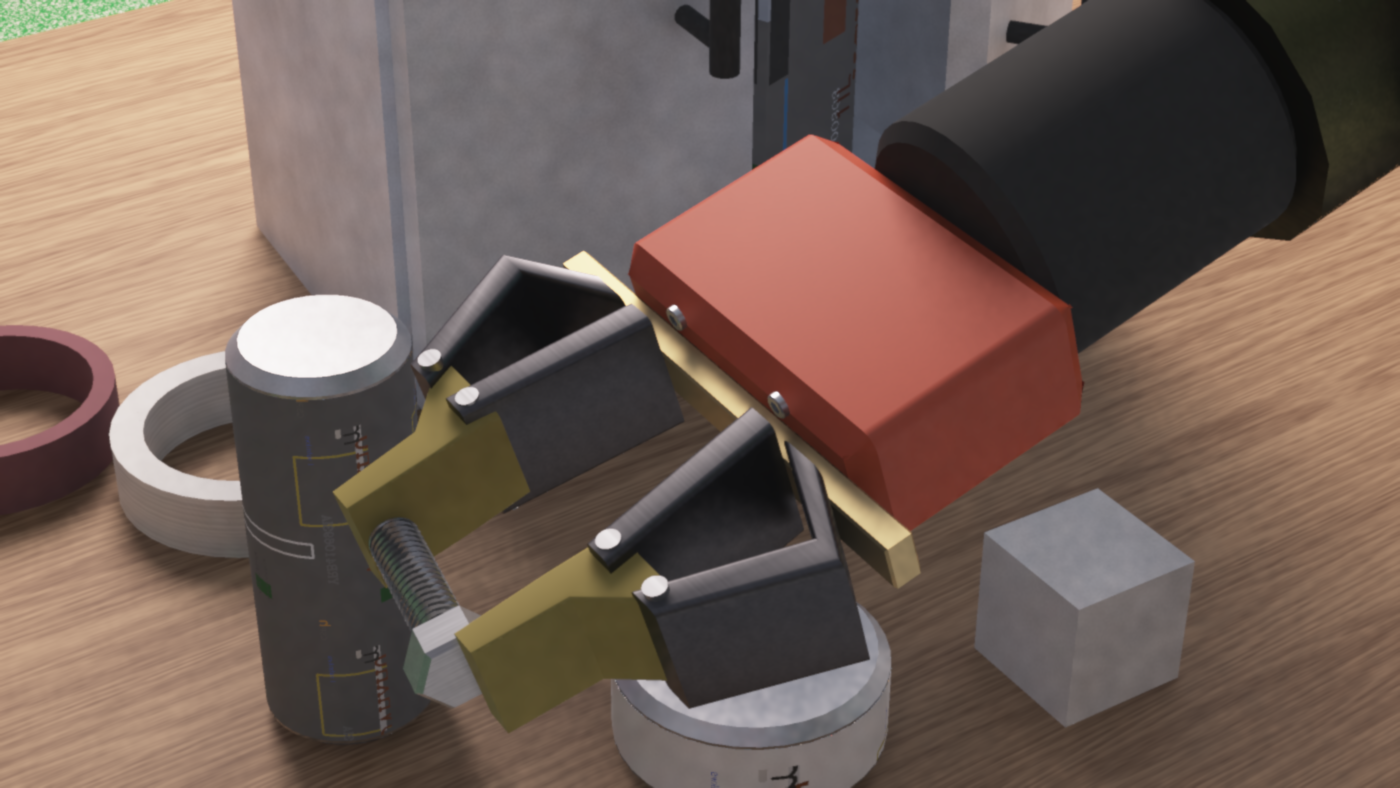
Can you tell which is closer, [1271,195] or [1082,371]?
[1271,195]

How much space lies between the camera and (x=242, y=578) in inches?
31.29

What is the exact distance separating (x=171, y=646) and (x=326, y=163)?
0.21 metres

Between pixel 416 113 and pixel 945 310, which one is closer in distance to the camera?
pixel 945 310

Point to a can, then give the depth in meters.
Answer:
(305, 557), 0.681 meters

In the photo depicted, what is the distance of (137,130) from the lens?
1.08 metres

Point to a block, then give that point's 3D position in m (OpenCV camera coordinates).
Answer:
[1082,605], at (0.115, 0.064, 0.709)

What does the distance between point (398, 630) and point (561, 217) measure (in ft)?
0.67

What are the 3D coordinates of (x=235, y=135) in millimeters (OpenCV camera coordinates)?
(-212, -118, 1075)

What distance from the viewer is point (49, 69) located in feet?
3.72

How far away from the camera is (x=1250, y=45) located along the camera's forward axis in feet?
1.47

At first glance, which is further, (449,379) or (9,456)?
(9,456)

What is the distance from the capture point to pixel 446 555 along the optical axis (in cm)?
80.6

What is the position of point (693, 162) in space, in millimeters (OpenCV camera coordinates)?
(-2, -86, 871)

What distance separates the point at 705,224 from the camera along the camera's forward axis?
459mm

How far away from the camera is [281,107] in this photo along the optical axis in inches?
36.36

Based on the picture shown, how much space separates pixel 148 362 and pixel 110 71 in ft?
0.90

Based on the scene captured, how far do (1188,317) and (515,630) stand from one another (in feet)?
1.95

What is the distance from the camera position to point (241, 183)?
1.04m
